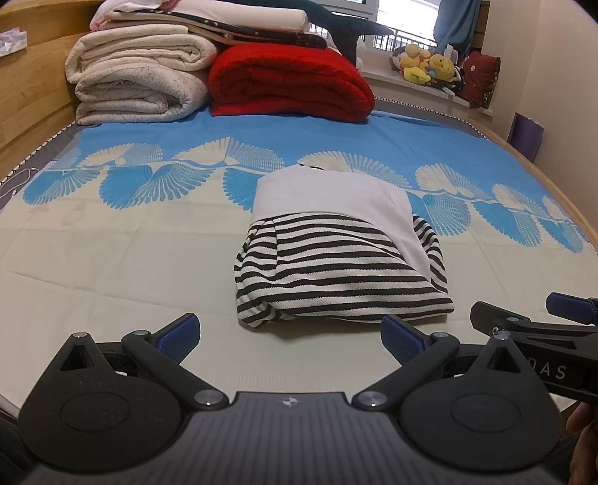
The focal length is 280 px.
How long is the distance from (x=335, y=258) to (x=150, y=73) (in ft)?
2.859

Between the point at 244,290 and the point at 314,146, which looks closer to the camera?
the point at 244,290

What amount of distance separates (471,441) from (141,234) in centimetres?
47.3

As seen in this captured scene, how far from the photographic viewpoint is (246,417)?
5.0cm

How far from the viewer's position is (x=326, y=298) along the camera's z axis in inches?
11.53

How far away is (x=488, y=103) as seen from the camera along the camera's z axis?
1.224m

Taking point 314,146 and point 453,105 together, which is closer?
point 314,146

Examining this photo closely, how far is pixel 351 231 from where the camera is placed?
13.82 inches

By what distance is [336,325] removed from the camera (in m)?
0.328

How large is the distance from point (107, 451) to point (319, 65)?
3.144 ft

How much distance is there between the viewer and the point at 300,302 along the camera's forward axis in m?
0.287

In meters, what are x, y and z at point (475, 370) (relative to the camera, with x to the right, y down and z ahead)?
(0.050, 0.033, 0.059)

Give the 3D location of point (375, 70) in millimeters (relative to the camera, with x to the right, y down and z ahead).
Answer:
(459, -997, 1260)

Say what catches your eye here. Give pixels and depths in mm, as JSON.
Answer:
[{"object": "striped garment", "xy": [336, 276], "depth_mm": 305}, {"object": "folded red blanket", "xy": [292, 86], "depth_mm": 805}, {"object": "plain white panel", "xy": [333, 198], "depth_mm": 387}, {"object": "bed sheet", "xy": [112, 261], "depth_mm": 362}]

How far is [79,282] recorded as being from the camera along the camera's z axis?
32.5 centimetres

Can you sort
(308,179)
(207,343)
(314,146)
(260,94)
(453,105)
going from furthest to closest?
1. (453,105)
2. (260,94)
3. (314,146)
4. (308,179)
5. (207,343)

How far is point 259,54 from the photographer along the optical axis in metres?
0.719

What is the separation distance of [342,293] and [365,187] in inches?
7.62
